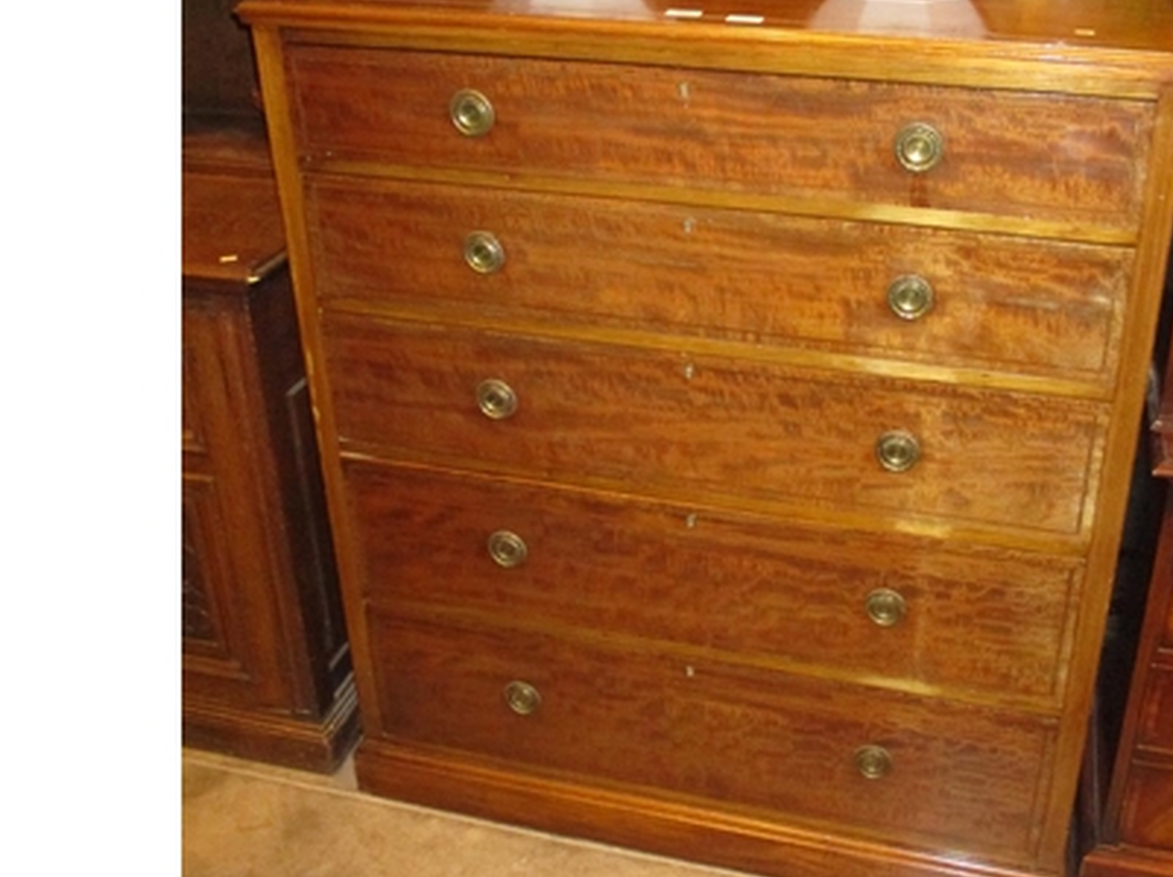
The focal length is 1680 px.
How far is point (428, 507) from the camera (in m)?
2.189
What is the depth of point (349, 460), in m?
2.185
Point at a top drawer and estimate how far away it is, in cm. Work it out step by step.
Pixel: (729, 130)
Edges: (296, 100), (1145, 165)
Size in the image = √((1145 − 296)² + (165 − 100)²) = 851 px
Actual size ≈ 94.1 cm
Depth = focal length × actual size ÷ size in the image = 1680 × 94.1 ÷ 851 = 185.8 cm
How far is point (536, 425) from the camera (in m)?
2.084
